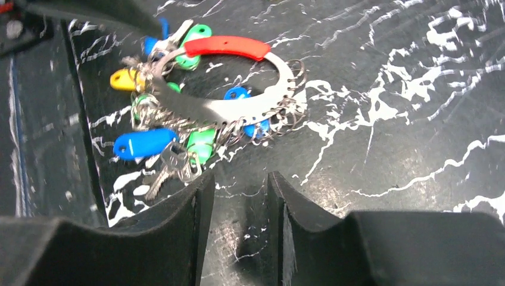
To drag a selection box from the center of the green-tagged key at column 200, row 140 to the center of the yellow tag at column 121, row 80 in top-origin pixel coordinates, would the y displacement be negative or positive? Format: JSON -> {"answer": "negative"}
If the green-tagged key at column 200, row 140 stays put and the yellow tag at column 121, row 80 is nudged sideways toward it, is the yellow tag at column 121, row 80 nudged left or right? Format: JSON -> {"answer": "right"}
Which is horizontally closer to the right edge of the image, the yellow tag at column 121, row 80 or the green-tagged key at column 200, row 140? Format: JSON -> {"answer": "the green-tagged key"}
